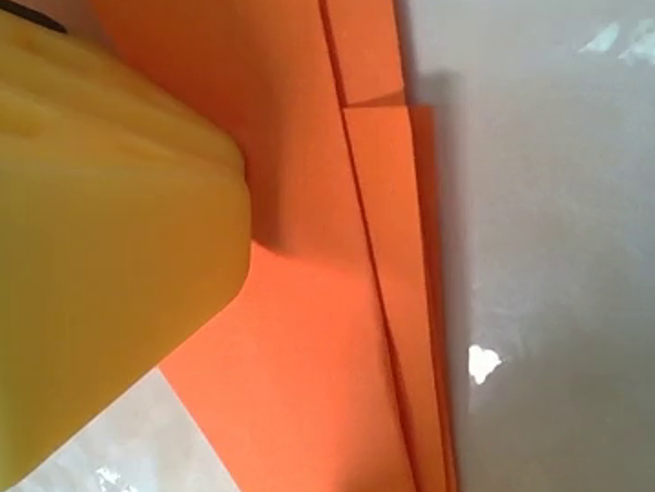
A string stretched from the point at (x=230, y=117) to the point at (x=365, y=398) would measure 0.04 m.
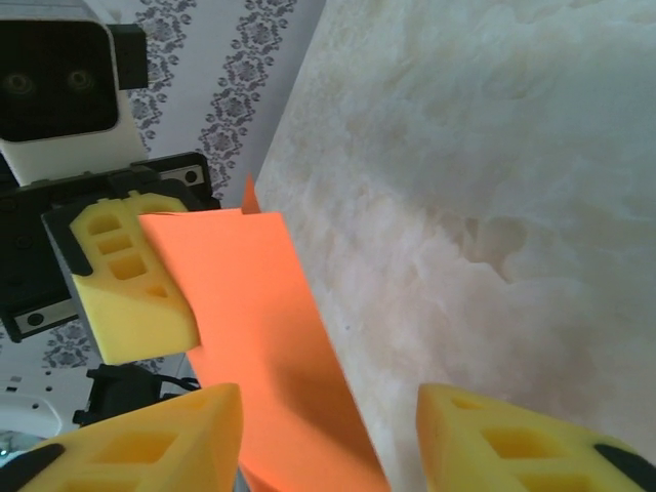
A string stretched from the point at (x=156, y=416) to the point at (x=282, y=19) would measure 0.66 m.
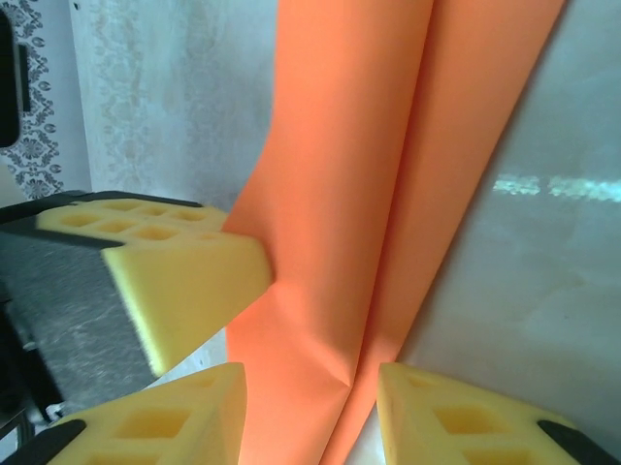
A string stretched from the point at (x=285, y=279) to the point at (x=530, y=124) would measure 0.07 m.
